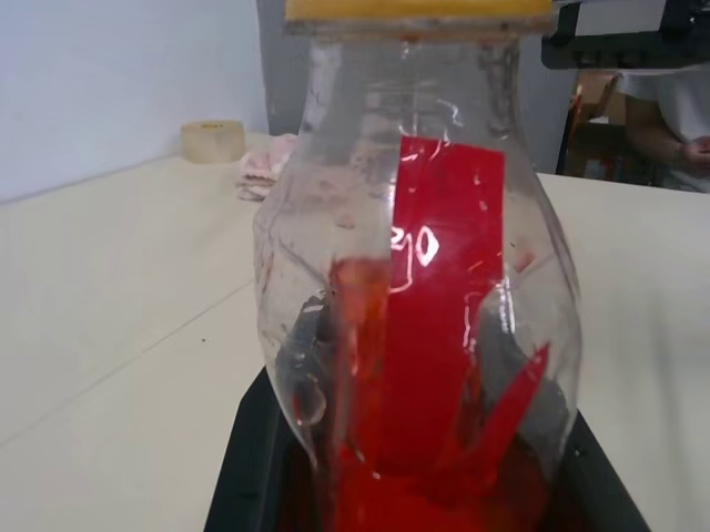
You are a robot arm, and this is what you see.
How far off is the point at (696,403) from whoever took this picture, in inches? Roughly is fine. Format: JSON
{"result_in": 10}
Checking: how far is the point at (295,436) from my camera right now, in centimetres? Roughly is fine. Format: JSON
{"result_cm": 6}
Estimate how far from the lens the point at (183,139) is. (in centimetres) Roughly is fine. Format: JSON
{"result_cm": 69}
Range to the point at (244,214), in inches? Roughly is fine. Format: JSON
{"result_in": 19}
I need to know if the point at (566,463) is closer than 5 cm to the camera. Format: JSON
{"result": false}
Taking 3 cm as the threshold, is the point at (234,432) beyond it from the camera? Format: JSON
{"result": true}
